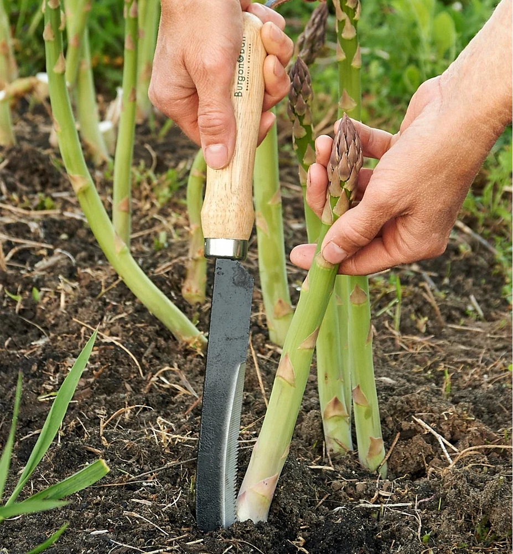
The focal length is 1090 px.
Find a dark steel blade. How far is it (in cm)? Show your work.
Position in the image: (222, 396)
Endpoints: (211, 529), (233, 261)
Apparent size = sqrt((233 - 211)**2 + (529 - 261)**2) = 269 px
True size ~ 15.8 cm
Depth = focal length * true size / apparent size = 1090 * 15.8 / 269 = 64.0 cm
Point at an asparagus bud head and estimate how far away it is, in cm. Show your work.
Position in the image: (343, 171)
Endpoints: (331, 223), (351, 120)
Apparent size = sqrt((351 - 331)**2 + (223 - 120)**2) = 105 px
True size ~ 6.1 cm
Depth = focal length * true size / apparent size = 1090 * 6.1 / 105 = 63.3 cm
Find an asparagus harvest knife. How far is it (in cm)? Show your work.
Position in the image: (231, 292)
Endpoints: (211, 528), (250, 16)
Apparent size = sqrt((250 - 211)**2 + (528 - 16)**2) = 513 px
True size ~ 30.1 cm
Depth = focal length * true size / apparent size = 1090 * 30.1 / 513 = 64.0 cm
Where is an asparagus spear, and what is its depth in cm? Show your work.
Position in the image: (298, 342)
Endpoints: (251, 519), (353, 126)
Apparent size = sqrt((353 - 251)**2 + (519 - 126)**2) = 406 px
True size ~ 23.7 cm
Depth = focal length * true size / apparent size = 1090 * 23.7 / 406 = 63.6 cm
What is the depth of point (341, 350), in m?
0.734
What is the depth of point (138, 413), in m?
0.751
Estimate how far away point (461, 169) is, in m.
0.605
